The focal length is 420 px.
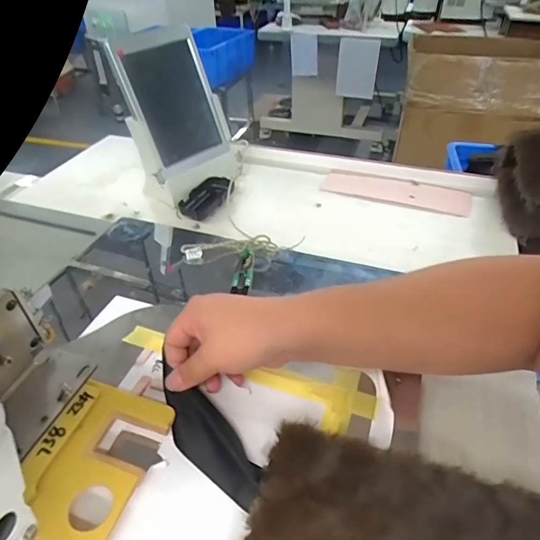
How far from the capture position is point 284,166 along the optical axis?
812 millimetres

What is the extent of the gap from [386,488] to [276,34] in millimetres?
2239

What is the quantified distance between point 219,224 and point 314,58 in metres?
2.15

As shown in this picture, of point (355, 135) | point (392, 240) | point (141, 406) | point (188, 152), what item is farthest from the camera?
point (355, 135)

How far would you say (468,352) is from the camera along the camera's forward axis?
14.26 inches

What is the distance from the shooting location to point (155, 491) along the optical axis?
0.34m

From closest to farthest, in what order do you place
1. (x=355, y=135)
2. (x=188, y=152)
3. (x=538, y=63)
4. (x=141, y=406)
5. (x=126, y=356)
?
(x=141, y=406)
(x=126, y=356)
(x=188, y=152)
(x=538, y=63)
(x=355, y=135)

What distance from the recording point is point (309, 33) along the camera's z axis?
7.292 ft

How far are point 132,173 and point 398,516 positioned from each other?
0.69 meters

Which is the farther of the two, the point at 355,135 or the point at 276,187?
the point at 355,135

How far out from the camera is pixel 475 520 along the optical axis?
0.31 metres

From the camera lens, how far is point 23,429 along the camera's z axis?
344 millimetres

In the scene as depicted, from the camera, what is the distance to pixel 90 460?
33.4cm

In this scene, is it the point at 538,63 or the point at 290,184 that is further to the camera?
the point at 538,63

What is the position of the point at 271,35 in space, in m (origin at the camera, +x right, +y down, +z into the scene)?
(0.007, -1.207, 2.141)

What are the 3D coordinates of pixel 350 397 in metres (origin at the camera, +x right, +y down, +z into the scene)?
(0.076, 0.121, 0.394)

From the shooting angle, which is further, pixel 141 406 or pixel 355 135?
pixel 355 135

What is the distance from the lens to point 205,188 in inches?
27.80

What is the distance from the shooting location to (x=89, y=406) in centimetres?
36.6

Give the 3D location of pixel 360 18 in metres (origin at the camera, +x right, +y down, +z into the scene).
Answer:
(0.492, -1.367, 2.259)

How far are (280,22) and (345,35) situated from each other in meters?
0.41

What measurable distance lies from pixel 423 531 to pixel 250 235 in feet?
1.33

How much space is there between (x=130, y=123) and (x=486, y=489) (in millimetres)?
628
